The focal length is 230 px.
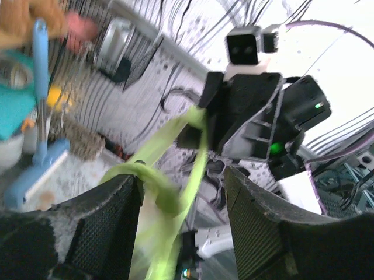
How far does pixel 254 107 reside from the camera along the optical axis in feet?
0.693

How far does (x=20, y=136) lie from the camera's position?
0.540 meters

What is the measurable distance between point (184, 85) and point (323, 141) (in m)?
0.496

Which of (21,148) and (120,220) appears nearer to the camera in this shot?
(120,220)

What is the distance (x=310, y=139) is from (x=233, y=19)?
0.455 meters

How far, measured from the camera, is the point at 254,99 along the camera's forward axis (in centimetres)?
21.8

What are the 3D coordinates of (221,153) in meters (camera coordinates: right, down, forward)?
(0.031, 0.008, 0.205)

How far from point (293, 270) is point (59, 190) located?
727 mm

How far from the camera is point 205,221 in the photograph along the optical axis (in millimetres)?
946

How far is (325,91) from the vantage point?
0.665 metres

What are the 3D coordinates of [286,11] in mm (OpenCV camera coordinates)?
(260, -344, 584)

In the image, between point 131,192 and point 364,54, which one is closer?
point 131,192

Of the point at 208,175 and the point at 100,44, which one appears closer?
the point at 100,44

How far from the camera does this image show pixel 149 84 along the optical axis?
770mm

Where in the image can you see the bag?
(158, 192)

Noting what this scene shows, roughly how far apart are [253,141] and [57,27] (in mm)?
497

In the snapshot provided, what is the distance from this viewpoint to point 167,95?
778 mm

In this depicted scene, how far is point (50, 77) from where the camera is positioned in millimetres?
602
